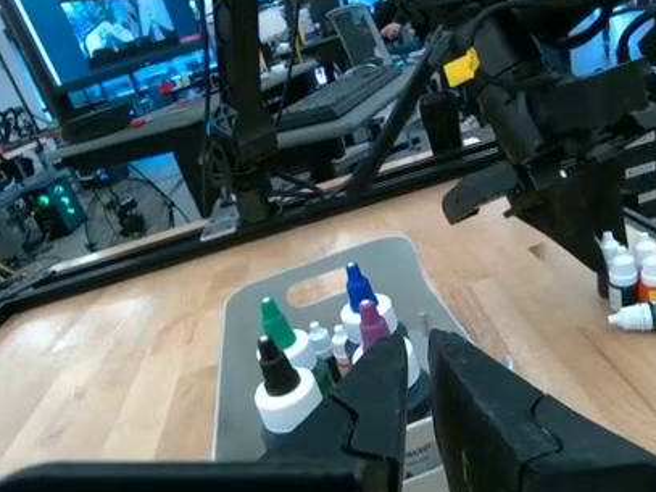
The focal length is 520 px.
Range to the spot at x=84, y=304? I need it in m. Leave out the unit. 0.693
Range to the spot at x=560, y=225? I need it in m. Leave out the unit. 0.355
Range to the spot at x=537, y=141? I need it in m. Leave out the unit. 0.340
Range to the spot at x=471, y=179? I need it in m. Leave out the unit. 0.343
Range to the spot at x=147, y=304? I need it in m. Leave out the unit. 0.631
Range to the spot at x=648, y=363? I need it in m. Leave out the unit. 0.308
